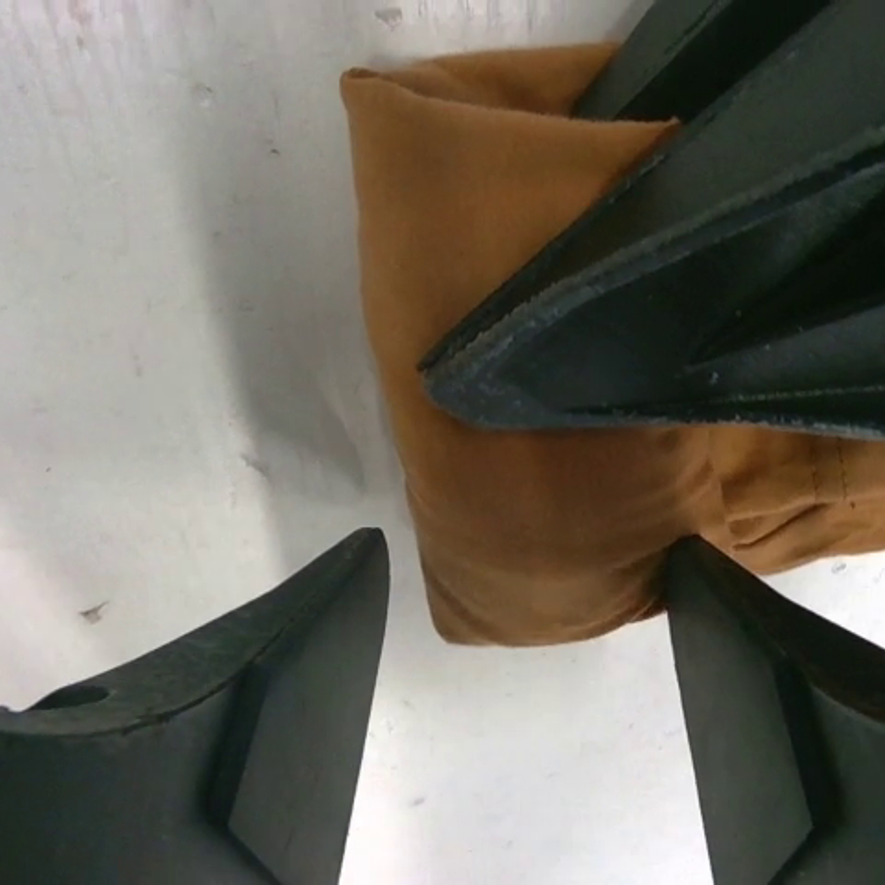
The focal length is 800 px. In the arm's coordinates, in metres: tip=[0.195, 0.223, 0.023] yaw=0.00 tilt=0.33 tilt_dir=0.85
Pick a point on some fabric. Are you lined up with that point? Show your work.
Fabric: at (554, 511)
Spot straight below the gripper: (523, 539)
Gap right in the picture ~ 0.003 m
Gap up in the picture ~ 0.017 m
Picture right, in the arm's axes = (cos(yaw), sin(yaw)) = (cos(0.00), sin(0.00)) = (1.000, 0.000)
Picture up, in the arm's axes = (-sin(yaw), cos(yaw)) = (0.000, 1.000)
Move = gap right * picture right + gap up * picture up = 0.003 * (1.000, 0.000) + 0.017 * (0.000, 1.000) = (0.003, 0.017) m
Target = tip + move = (0.195, 0.223) + (0.003, 0.017) = (0.198, 0.240) m
Length of the move = sqrt(0.003**2 + 0.017**2) = 0.017 m
Lined up (within 0.02 m)? 0.017 < 0.02, so yes
